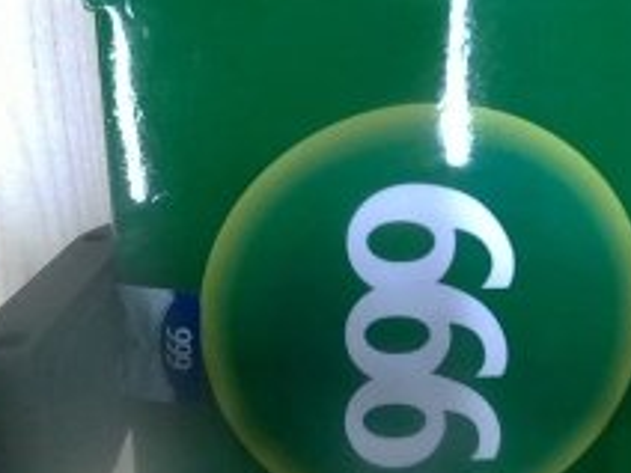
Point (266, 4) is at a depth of 7.1 centimetres.
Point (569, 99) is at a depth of 7.1 centimetres.
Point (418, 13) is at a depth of 6.9 centimetres.
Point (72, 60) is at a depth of 16.6 centimetres.
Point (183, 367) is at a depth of 8.4 centimetres.
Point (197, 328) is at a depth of 8.2 centimetres.
